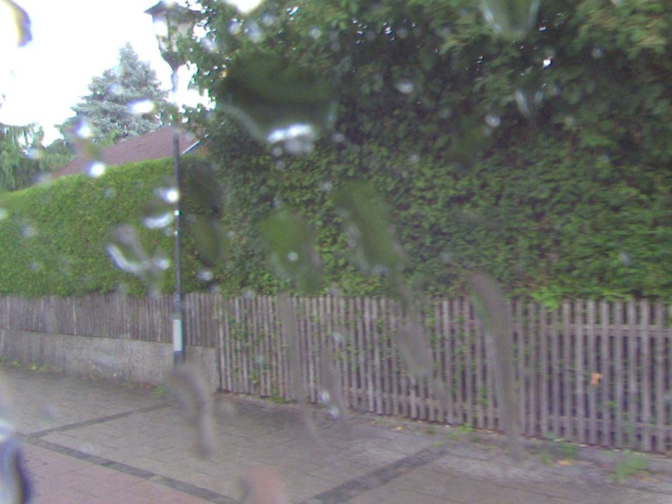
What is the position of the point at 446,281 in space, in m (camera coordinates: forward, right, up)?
(5.50, 0.91, -0.23)

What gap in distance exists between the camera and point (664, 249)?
421 centimetres

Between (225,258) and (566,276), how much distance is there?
3.93 m

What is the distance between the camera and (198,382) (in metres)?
7.87

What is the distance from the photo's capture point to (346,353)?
6175 millimetres

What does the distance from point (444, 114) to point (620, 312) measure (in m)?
2.00

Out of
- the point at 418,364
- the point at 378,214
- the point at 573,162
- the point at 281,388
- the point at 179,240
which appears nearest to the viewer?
the point at 573,162

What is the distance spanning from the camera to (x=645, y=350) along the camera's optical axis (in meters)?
4.51

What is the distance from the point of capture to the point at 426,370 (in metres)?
5.61

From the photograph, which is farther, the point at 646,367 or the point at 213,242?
the point at 213,242

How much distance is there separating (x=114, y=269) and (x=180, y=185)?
183 cm

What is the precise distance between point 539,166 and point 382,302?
1815mm

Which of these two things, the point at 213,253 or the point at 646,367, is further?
the point at 213,253

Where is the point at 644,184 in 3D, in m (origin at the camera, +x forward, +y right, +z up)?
(4.48, 2.14, 0.46)

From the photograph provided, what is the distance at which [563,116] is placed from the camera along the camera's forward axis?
4703 millimetres

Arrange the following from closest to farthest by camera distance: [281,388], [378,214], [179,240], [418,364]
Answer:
[418,364]
[378,214]
[281,388]
[179,240]

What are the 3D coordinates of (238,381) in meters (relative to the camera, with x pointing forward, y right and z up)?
(7.42, -1.00, -1.32)

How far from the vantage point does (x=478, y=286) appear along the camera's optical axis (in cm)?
521

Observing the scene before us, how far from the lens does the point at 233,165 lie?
24.3ft

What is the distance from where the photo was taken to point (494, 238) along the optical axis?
16.7ft

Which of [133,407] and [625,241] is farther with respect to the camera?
[133,407]

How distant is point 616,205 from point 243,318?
418cm

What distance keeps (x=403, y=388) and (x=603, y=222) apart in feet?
7.40
